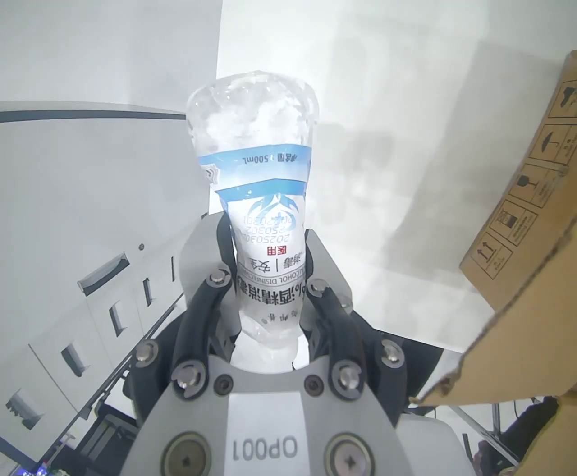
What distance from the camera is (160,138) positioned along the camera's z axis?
60.6cm

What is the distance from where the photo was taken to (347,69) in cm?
20.3

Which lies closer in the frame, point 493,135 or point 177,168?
point 493,135

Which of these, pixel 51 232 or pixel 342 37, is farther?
pixel 51 232

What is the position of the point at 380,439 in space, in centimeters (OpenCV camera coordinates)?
(2.6, 5.0, 4.9)

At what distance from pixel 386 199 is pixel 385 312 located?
6.70 inches

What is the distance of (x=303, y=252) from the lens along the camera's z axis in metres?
0.108

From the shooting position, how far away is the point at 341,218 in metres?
0.267

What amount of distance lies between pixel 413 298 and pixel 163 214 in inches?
26.06

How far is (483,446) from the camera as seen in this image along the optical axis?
799 mm

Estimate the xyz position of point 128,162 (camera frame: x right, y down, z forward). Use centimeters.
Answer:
(-35.6, -17.6, 51.4)

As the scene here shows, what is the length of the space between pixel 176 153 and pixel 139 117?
0.540ft

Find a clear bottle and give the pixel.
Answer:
(254,180)

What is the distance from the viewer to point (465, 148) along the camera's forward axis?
0.677 feet

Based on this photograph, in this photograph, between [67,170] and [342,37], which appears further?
[67,170]

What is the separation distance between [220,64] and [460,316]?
43.7cm

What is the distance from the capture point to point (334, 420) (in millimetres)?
52

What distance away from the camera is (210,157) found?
0.301ft
